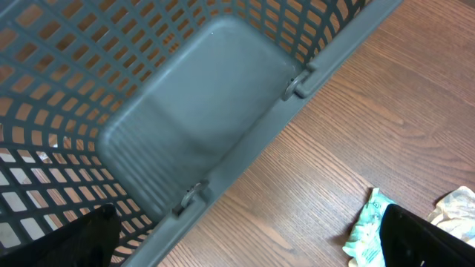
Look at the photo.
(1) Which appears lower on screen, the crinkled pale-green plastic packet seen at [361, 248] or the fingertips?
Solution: The crinkled pale-green plastic packet seen at [361, 248]
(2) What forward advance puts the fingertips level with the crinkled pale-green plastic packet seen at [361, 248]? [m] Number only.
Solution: 0.166
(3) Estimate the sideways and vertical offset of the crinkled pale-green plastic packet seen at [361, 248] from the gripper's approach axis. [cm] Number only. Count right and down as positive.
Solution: (17.7, 22.6)
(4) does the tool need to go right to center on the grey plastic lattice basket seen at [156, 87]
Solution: No
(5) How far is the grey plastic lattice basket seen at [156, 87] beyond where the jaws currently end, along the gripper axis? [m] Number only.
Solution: 0.370
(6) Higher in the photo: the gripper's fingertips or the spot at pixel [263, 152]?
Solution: The spot at pixel [263, 152]
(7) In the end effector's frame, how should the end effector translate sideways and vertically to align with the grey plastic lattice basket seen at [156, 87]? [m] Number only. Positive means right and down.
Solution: (-0.154, 0.048)
